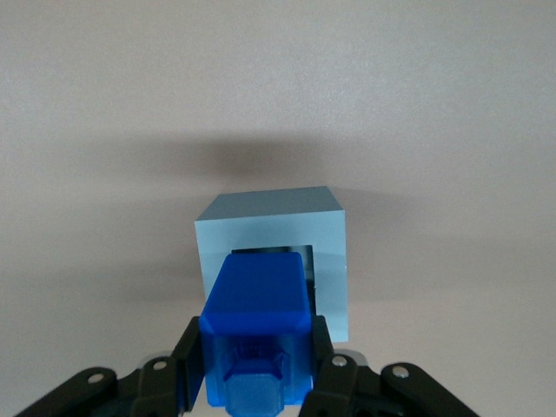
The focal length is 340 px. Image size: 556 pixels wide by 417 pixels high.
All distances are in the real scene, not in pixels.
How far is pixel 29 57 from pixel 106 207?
4.89 inches

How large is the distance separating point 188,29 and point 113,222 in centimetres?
16.6

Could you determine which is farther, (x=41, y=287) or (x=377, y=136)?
(x=41, y=287)

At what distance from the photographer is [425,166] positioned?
27.4 cm

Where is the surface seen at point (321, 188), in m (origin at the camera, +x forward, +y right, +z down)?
(0.267, 0.032, -0.016)

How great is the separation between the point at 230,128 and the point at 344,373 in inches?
8.26

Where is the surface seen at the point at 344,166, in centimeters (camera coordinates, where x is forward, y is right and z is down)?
(27.3, 5.1, -3.5)

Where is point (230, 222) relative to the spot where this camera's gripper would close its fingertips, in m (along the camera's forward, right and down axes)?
(0.047, -0.021, -0.045)

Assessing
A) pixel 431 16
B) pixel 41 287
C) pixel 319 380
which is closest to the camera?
pixel 319 380

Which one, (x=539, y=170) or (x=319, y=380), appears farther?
(x=539, y=170)

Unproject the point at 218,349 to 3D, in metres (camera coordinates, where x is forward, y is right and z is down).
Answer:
(0.134, -0.025, 0.056)

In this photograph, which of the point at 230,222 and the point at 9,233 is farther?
the point at 9,233

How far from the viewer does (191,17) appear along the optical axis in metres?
0.246

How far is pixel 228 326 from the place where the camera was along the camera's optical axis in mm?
133

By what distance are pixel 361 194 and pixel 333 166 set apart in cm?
3.4

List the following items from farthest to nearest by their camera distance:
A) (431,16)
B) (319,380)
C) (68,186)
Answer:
(68,186) → (431,16) → (319,380)

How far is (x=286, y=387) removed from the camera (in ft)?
0.443

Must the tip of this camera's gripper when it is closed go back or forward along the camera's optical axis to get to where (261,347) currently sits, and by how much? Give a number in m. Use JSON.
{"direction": "back", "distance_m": 0.022}

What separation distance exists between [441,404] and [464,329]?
26.8 centimetres

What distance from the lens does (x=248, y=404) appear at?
124 millimetres

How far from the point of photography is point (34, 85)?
255mm

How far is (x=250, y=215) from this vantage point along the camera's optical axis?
208mm

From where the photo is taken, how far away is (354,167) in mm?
274

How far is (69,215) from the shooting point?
28.0 cm

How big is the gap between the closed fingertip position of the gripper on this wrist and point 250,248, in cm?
6.3

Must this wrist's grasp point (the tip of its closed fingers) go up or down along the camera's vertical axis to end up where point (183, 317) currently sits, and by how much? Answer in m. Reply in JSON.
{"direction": "down", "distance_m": 0.046}

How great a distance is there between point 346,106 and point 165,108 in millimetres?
141
